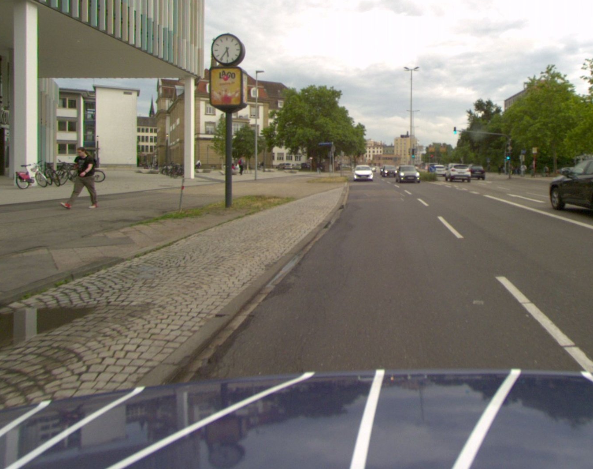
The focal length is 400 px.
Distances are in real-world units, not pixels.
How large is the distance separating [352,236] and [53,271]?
535 cm

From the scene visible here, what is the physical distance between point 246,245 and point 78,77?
33.3m

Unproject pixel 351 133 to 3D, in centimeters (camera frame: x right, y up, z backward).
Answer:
(1025, 1827, -7078)

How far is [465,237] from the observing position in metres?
8.51

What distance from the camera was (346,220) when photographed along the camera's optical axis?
12.0 metres

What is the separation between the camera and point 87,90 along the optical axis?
61.2m

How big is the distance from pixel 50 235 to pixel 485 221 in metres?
10.1

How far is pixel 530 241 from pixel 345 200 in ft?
36.7

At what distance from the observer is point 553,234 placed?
815 centimetres

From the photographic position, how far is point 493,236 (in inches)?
328

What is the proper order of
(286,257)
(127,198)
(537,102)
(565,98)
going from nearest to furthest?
(286,257), (127,198), (565,98), (537,102)

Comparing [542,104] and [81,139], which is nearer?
[542,104]

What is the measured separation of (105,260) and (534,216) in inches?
426

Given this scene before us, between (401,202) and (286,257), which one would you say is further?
(401,202)

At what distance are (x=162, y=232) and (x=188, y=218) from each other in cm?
174

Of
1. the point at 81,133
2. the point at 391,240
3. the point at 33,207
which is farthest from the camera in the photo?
the point at 81,133

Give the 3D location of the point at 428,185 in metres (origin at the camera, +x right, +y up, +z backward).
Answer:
(10.22, 3.65, -29.40)

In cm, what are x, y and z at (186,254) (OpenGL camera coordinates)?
(-190, -31, -812)

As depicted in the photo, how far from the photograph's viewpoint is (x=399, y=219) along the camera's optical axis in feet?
37.8

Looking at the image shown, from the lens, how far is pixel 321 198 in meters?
18.8

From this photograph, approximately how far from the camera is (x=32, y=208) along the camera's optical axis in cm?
1346

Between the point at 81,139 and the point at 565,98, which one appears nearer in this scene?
the point at 565,98

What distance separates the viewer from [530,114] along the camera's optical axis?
41.8 metres
